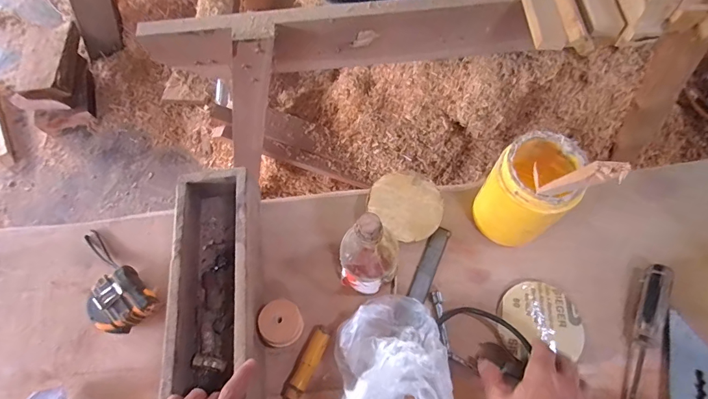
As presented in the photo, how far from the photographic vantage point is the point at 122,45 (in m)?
1.70

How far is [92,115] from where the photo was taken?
159.1 cm

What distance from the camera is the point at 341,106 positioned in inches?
51.92

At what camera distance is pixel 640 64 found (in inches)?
38.85

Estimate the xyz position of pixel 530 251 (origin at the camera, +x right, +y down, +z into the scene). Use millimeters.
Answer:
(241, 71, 515)

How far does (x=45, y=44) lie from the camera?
1548 millimetres

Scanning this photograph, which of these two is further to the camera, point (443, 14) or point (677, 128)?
point (677, 128)

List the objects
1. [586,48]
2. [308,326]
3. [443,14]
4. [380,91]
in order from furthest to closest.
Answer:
[380,91] > [443,14] > [586,48] > [308,326]

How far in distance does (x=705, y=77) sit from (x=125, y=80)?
2459 mm

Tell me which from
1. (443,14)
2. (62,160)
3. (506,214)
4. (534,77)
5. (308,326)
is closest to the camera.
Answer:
(506,214)

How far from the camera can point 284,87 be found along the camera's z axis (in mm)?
1544

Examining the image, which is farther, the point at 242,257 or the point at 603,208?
the point at 603,208

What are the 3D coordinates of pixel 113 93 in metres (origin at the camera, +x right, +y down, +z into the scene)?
(-1.049, -0.461, 1.648)

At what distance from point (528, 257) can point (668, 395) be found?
0.21m

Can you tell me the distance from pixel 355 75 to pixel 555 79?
64.6 centimetres

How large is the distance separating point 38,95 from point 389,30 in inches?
58.15

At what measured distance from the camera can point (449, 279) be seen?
506 mm

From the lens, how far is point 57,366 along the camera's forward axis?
481 mm

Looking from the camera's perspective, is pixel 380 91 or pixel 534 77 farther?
pixel 380 91

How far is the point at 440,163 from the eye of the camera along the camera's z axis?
119.5cm

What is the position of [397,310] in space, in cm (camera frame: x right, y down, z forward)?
(5.4, 13.8, 46.8)

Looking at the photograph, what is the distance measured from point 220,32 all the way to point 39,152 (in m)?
1.36

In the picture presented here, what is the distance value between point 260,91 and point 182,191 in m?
0.41
